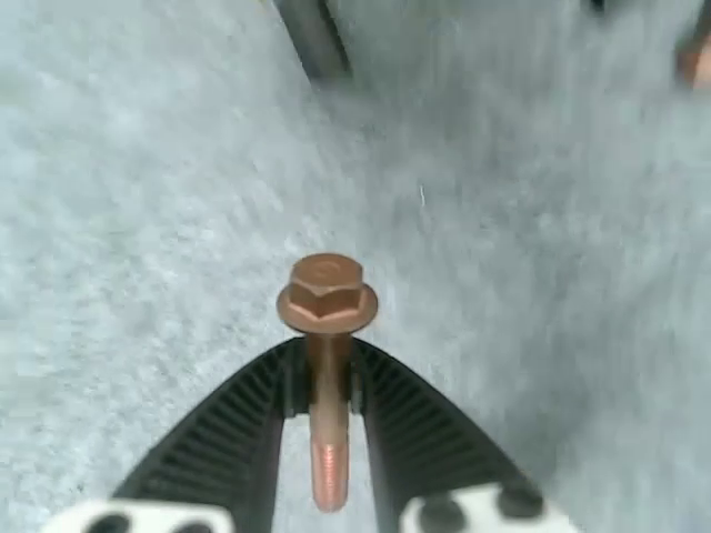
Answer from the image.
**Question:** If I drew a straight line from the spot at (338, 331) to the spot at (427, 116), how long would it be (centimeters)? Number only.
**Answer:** 13.3

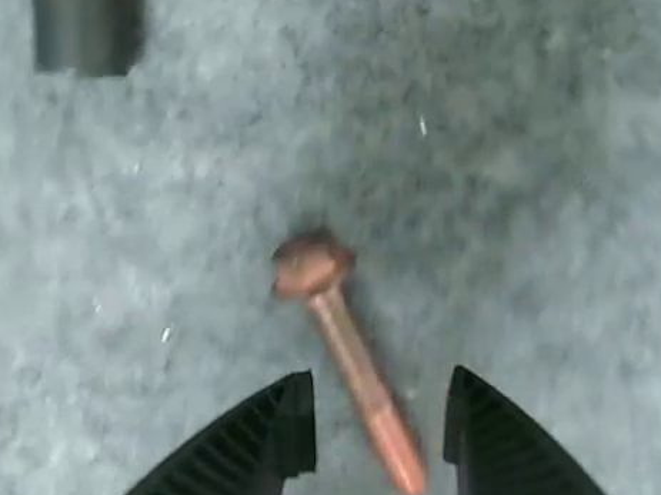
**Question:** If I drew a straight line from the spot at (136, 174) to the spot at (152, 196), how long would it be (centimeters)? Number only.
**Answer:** 0.6

